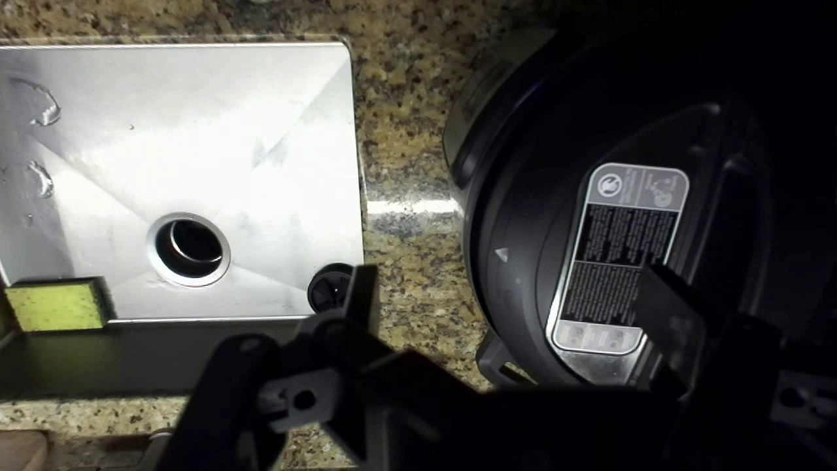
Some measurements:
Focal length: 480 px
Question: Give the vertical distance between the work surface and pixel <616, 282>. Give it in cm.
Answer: 23.5 cm

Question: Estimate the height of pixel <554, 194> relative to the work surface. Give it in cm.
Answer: 22.9 cm

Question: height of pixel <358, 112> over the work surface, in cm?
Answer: 0.0 cm

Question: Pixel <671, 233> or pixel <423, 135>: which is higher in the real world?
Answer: pixel <671, 233>

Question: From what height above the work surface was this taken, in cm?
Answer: 44.8 cm

